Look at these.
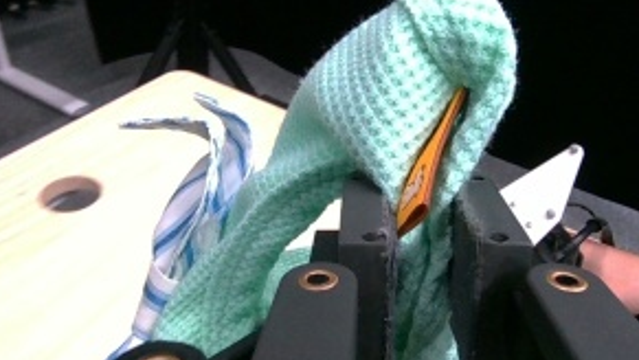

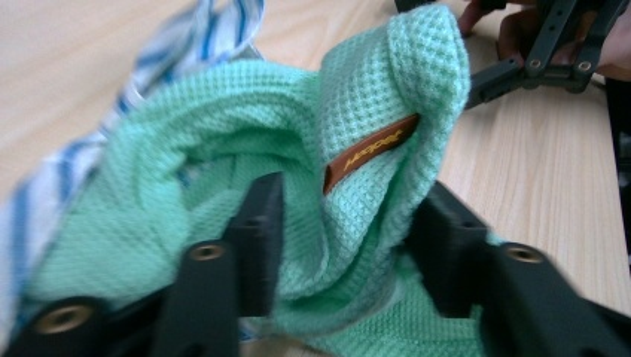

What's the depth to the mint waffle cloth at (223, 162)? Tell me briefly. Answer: 0.114m.
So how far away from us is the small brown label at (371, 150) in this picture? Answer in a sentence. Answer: That's 0.081m.
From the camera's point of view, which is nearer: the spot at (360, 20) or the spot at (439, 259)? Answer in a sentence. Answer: That's the spot at (439, 259).
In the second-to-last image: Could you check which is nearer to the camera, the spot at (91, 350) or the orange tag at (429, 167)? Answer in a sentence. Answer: The orange tag at (429, 167) is the nearer one.
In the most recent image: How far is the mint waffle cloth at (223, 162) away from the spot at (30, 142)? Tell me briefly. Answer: Approximately 0.083m.
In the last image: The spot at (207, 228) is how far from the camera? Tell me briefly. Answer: 0.093m or so.
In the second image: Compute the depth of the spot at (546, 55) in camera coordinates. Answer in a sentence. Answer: The depth is 0.174m.
